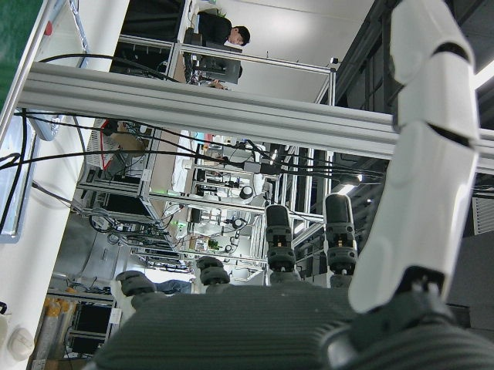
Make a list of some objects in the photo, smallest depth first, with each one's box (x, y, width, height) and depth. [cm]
1. green board: [0, 0, 43, 110]; 31.7 cm
2. aluminum profile bar: [0, 0, 55, 145]; 35.0 cm
3. aluminum profile bar: [19, 63, 475, 111]; 47.0 cm

